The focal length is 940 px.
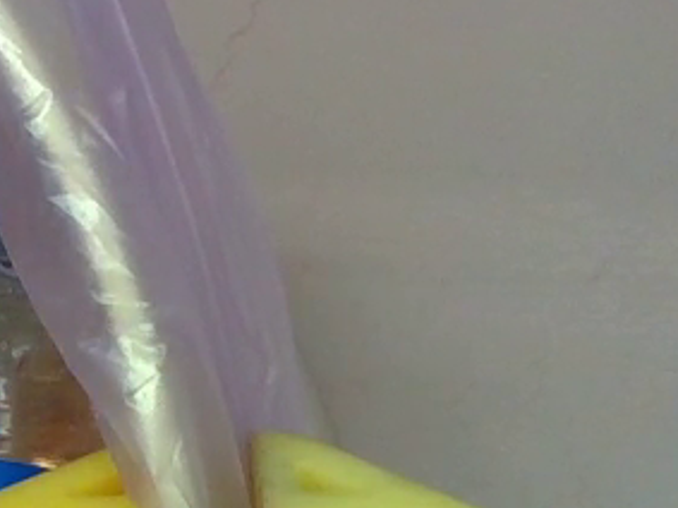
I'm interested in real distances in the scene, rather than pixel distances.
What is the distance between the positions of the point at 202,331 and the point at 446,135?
0.30 m

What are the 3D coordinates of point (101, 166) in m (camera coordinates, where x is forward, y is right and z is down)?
(0.077, -0.020, -0.007)

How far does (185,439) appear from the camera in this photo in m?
0.07

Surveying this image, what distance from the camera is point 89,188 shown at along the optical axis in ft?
0.25

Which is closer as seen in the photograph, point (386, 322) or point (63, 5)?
point (63, 5)

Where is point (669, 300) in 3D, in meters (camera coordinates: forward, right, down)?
(0.358, 0.116, 0.015)

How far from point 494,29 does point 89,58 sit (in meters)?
0.32

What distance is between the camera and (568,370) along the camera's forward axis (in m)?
0.36

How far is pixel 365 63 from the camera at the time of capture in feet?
1.25

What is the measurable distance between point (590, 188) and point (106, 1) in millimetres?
302

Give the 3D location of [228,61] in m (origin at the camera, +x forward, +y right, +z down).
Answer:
(0.386, -0.046, -0.081)

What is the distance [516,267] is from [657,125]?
75 millimetres

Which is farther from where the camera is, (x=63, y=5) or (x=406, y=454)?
(x=406, y=454)

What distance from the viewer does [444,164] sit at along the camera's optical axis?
0.37 m

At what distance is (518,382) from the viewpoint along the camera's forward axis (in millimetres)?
358

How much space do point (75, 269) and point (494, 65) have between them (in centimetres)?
32.2

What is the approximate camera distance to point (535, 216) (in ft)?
1.20

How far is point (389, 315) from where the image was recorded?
1.200 ft

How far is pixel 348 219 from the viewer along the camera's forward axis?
372 mm
